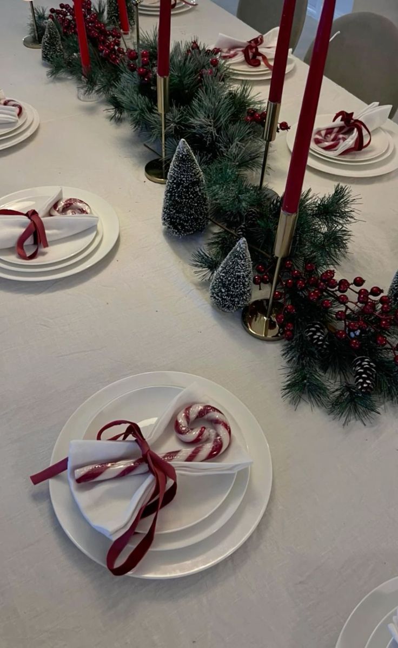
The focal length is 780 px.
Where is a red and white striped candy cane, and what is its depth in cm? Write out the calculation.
Location: (184, 433)
Opposite edges: (77, 482), (229, 424)
Size in pixels = √((229 - 77)² + (482 - 424)²) = 163 px
Actual size ≈ 20.0 cm
Distance = focal length · actual size / size in pixels = 780 · 20.0 / 163 = 95.7 cm
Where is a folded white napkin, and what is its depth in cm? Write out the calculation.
Location: (132, 487)
Opposite edges: (75, 502), (232, 429)
Size in pixels = √((232 - 75)² + (502 - 429)²) = 173 px
Actual size ≈ 20.3 cm
Distance = focal length · actual size / size in pixels = 780 · 20.3 / 173 = 91.5 cm
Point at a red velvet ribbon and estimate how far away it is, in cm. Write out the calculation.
Location: (144, 510)
Opposite edges: (124, 420), (137, 565)
Size in pixels = √((137 - 124)² + (565 - 420)²) = 146 px
Actual size ≈ 16.9 cm
Distance = focal length · actual size / size in pixels = 780 · 16.9 / 146 = 90.3 cm
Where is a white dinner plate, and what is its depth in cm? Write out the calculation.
Location: (196, 550)
Opposite edges: (52, 463), (269, 493)
Size in pixels = √((269 - 52)² + (493 - 463)²) = 219 px
Actual size ≈ 26.3 cm
Distance = focal length · actual size / size in pixels = 780 · 26.3 / 219 = 93.7 cm
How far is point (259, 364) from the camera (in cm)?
112.0
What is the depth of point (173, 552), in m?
0.890
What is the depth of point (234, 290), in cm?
113.8
